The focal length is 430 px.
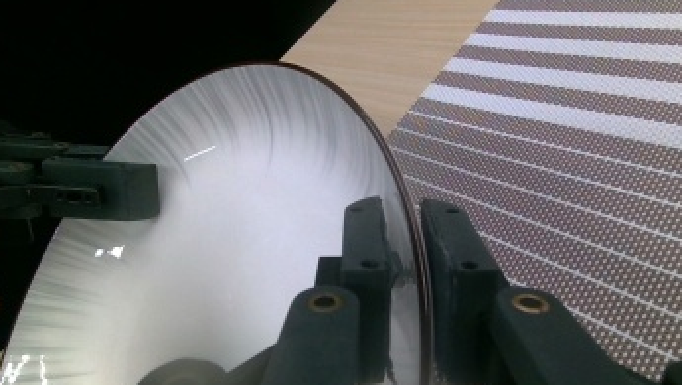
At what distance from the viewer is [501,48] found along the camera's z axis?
236 millimetres

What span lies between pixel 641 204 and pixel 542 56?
0.102 meters

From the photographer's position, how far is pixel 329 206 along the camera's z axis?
146mm

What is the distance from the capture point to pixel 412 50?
275 millimetres

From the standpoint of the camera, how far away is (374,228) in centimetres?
9.0

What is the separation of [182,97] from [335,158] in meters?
0.076

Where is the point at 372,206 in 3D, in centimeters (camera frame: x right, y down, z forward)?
(0.8, 0.3, 10.1)

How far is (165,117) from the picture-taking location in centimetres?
17.9

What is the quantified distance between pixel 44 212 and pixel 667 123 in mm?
250

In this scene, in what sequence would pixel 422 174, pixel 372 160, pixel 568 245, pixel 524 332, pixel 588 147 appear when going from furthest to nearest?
pixel 422 174 → pixel 588 147 → pixel 568 245 → pixel 372 160 → pixel 524 332

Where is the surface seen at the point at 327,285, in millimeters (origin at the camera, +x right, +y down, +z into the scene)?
(-2, 17, 80)

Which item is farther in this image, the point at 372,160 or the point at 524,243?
the point at 524,243

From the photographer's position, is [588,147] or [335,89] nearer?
[335,89]

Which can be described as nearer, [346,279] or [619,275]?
[346,279]

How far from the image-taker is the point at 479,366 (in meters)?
0.074

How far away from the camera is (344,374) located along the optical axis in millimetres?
53

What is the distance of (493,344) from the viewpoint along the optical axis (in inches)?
2.77

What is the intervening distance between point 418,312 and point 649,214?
0.112m

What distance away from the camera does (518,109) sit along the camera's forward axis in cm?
20.2

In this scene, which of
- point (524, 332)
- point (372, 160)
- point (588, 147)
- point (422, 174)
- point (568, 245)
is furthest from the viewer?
point (422, 174)

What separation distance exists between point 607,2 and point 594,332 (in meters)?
0.179

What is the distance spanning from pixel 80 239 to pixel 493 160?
184 millimetres

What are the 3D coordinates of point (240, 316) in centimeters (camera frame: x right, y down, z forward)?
(-3.9, 4.8, 16.6)
